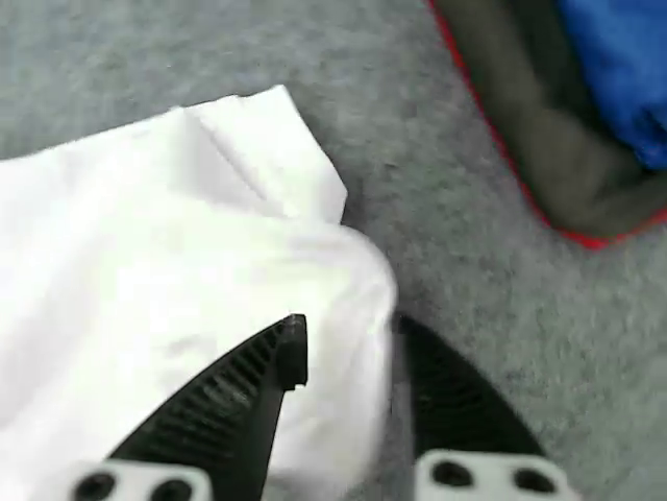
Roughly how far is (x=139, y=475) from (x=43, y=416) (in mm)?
128

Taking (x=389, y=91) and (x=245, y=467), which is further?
(x=389, y=91)

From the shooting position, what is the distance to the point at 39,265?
0.575 feet

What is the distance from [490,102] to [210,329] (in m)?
0.14

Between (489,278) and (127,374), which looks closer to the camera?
(127,374)

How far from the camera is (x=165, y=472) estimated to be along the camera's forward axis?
0.07m

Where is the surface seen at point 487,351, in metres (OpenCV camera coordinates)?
(0.069, 0.044, 0.201)

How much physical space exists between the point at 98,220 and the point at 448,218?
0.454 feet

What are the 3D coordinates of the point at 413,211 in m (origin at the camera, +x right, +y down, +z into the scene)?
(0.038, -0.015, 0.198)

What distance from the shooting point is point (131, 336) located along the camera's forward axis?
178 mm

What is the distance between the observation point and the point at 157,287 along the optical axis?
0.589 feet

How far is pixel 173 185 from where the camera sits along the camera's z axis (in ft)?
0.59

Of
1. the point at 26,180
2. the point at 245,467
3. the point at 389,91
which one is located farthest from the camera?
the point at 389,91

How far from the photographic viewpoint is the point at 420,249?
198 mm

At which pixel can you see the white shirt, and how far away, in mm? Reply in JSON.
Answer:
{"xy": [157, 262], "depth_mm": 180}

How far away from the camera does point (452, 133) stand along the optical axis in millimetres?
202

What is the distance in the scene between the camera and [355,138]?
197 mm

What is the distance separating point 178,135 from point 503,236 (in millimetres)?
139
